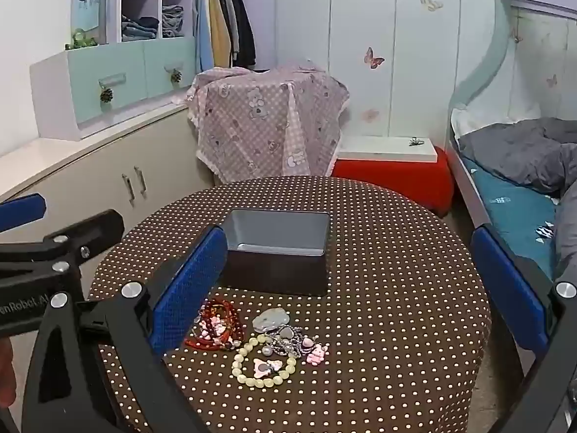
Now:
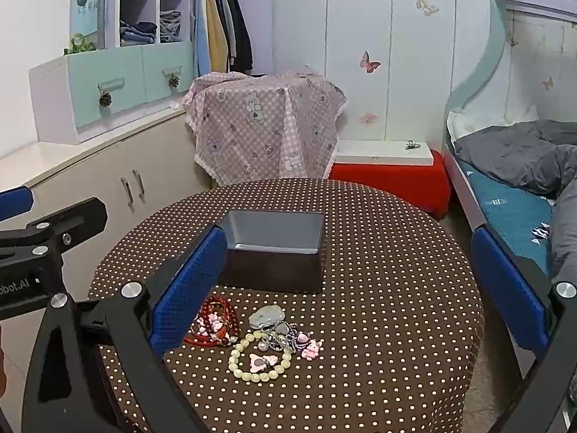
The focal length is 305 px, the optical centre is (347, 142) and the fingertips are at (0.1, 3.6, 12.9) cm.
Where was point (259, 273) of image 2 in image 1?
[260, 273]
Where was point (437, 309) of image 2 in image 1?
[444, 312]
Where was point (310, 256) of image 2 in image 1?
[316, 258]
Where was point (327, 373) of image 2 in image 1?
[332, 378]
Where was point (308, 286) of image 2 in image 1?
[313, 287]
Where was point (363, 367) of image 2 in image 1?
[369, 372]
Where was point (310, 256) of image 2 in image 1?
[315, 259]
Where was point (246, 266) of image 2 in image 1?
[247, 267]
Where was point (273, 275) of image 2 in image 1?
[274, 275]
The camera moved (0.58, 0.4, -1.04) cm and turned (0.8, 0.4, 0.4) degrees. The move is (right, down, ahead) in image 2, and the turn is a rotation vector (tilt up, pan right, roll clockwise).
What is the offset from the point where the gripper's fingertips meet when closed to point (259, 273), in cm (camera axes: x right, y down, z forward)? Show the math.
Same point in image 1: (260, 273)
Lens distortion: too large to triangulate
Depth ≈ 33.1 cm
Right of the camera ≈ -10.6 cm
Down from the camera ≈ 15.7 cm
Offset = (right, down, depth) - fingertips = (-10.6, 15.7, 33.1) - (0.1, 3.6, 12.9) = (-10.7, 12.1, 20.2) cm
Between the fingers? no
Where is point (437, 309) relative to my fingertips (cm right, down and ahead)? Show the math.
Same point in image 1: (444, 312)
Lens distortion: too large to triangulate
Depth ≈ 31.0 cm
Right of the camera ≈ 10.7 cm
Down from the camera ≈ 19.8 cm
Offset = (right, down, depth) - fingertips = (10.7, 19.8, 31.0) - (0.1, 3.6, 12.9) = (10.6, 16.2, 18.1) cm
Between the fingers? no
